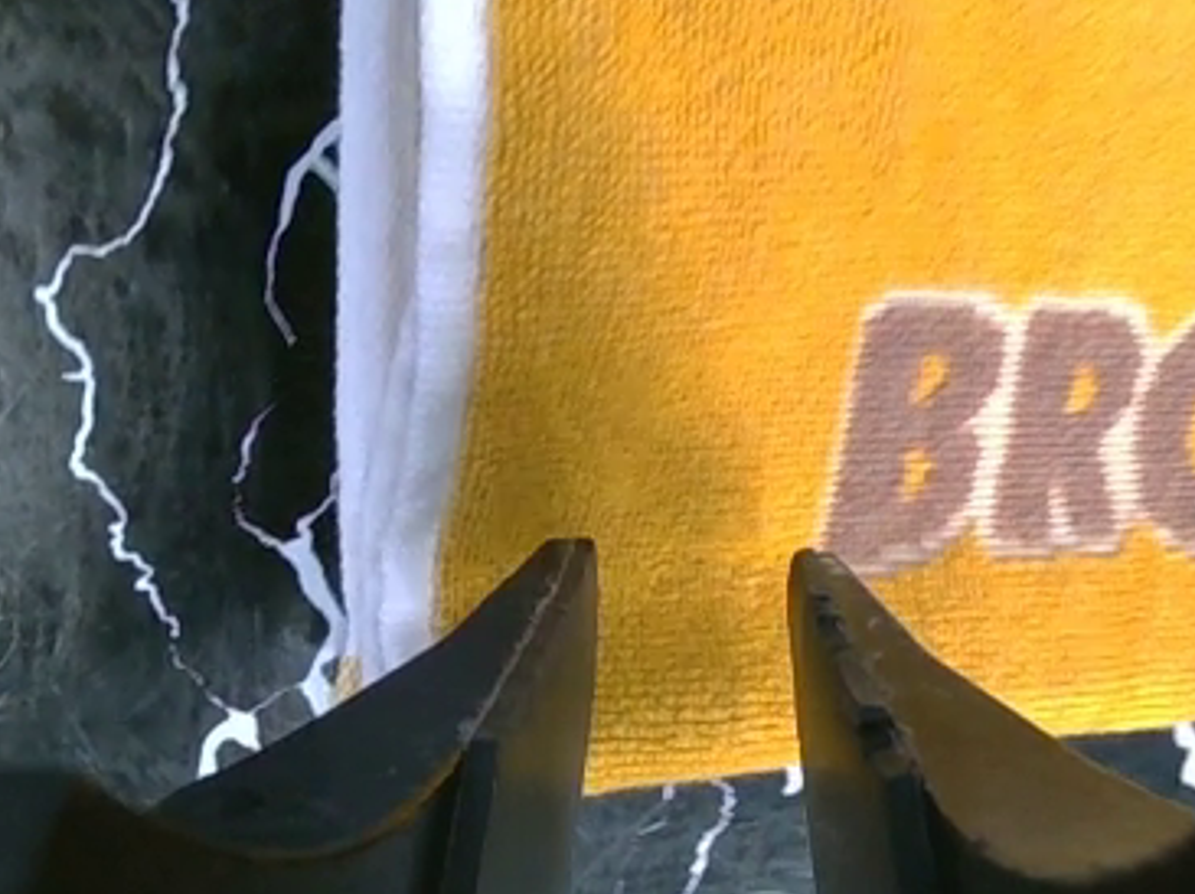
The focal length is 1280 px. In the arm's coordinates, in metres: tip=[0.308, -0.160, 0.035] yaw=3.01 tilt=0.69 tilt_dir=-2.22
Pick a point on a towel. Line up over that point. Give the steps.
Towel: pixel (1098, 226)
Going straight down, the gripper lands at: (679, 573)
Gap right in the picture ≈ 0.058 m
Gap up in the picture ≈ 0.039 m
Picture right, in the arm's axes = (cos(yaw), sin(yaw)) = (cos(3.01), sin(3.01)) = (-0.991, 0.131)
Picture up, in the arm's axes = (-sin(yaw), cos(yaw)) = (-0.131, -0.991)
Move = gap right × picture right + gap up × picture up = 0.058 × (-0.991, 0.131) + 0.039 × (-0.131, -0.991) = (-0.063, -0.031) m
Goal = tip + move = (0.308, -0.160) + (-0.063, -0.031) = (0.245, -0.191) m
Length of the move = √((-0.063)² + (-0.031)²) = 0.070 m
Lined up already (within 0.02 m)? 0.070 ≥ 0.02, so no
